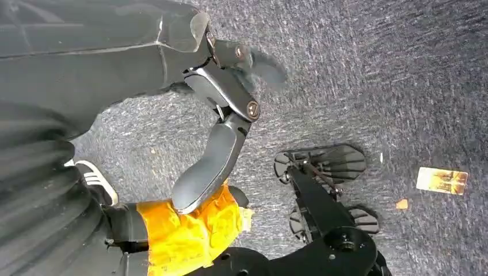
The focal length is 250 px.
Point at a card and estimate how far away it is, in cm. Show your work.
Location: (441, 181)
Edges: (440, 192), (443, 169)
Size in pixels = sqrt((443 - 440)^2 + (192 - 169)^2) = 23 px
Physical size: about 5.3 cm
Depth = focal length * physical size / size in pixels = 250 * 5.3 / 23 = 57.6 cm
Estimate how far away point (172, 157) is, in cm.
88.6
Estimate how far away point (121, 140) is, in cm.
99.3
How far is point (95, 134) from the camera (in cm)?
105.7
